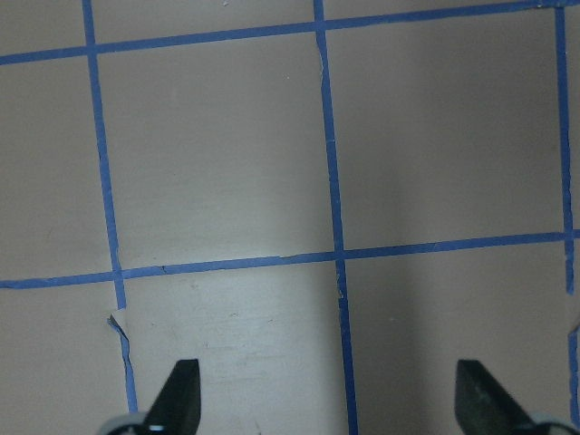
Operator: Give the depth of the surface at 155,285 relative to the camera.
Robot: Approximately 455 mm.
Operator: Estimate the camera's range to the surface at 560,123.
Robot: Approximately 432 mm.
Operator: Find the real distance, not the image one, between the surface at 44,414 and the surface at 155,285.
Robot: Approximately 198 mm.
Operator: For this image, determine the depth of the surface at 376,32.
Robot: Approximately 430 mm.
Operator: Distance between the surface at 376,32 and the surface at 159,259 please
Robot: Approximately 331 mm.
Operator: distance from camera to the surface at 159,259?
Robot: Approximately 453 mm.
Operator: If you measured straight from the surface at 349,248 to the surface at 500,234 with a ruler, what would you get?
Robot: Approximately 160 mm.
